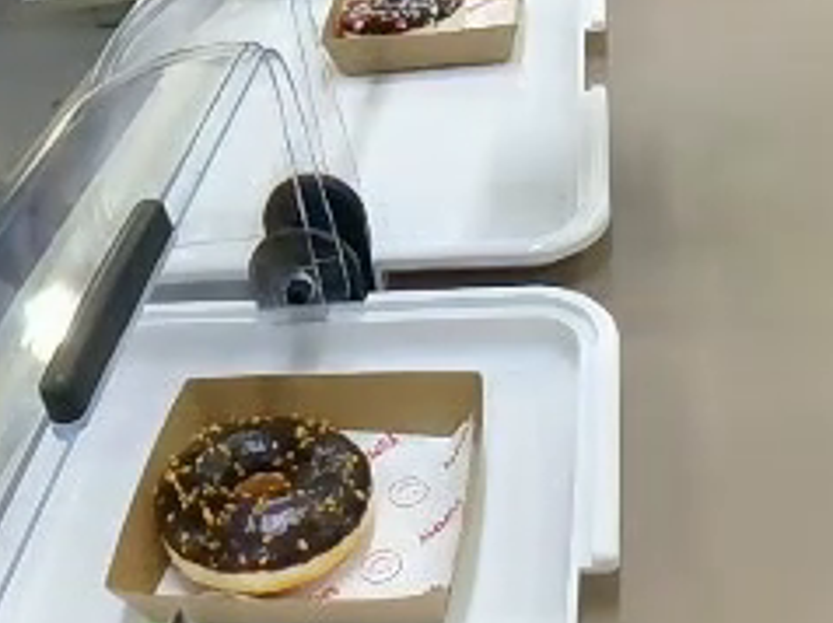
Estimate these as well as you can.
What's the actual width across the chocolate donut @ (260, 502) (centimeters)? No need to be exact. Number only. 9
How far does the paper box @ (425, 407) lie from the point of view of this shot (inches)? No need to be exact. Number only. 22
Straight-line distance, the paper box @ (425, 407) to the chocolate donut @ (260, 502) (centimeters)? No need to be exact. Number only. 9
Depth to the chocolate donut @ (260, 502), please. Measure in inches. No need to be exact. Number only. 20
